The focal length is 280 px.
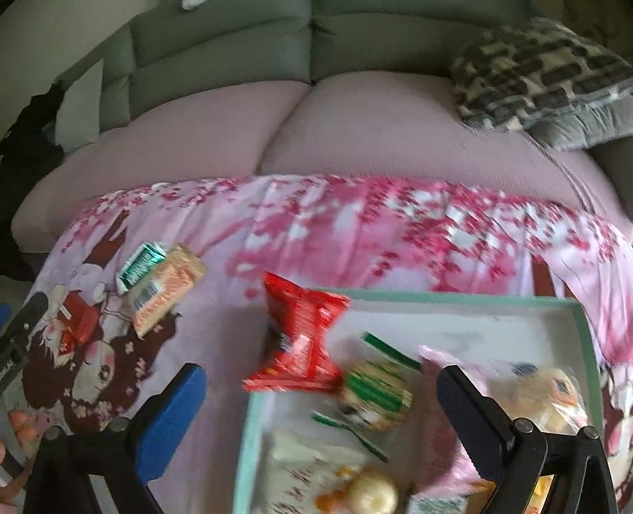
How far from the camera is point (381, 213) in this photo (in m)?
0.301

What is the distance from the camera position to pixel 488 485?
0.106m

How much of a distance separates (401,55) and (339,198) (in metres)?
0.646

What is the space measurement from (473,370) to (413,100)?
507mm

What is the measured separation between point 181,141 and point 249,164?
8.61 inches

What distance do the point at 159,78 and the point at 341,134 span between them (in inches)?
35.13

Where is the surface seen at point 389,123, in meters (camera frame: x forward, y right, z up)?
(0.430, 0.124, 0.234)

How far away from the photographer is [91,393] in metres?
0.207

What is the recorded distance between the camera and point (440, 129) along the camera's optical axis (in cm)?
39.9

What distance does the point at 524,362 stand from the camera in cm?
18.0

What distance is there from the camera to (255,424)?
168mm

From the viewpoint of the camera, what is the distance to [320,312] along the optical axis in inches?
7.16

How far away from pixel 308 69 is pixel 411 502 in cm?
99.9

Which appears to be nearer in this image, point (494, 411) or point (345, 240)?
point (494, 411)

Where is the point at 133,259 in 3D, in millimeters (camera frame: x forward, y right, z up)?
(252, -195, 2)

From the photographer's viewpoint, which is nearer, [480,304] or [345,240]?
[480,304]

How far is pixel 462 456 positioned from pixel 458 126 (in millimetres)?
474

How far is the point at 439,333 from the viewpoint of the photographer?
0.211 m

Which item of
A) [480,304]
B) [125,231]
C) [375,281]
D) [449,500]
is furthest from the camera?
[125,231]

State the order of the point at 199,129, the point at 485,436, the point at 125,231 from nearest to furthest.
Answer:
the point at 485,436 < the point at 125,231 < the point at 199,129

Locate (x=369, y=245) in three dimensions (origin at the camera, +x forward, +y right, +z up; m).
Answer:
(0.275, 0.053, 0.011)

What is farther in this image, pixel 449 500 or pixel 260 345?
pixel 260 345

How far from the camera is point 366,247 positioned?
27.4 cm
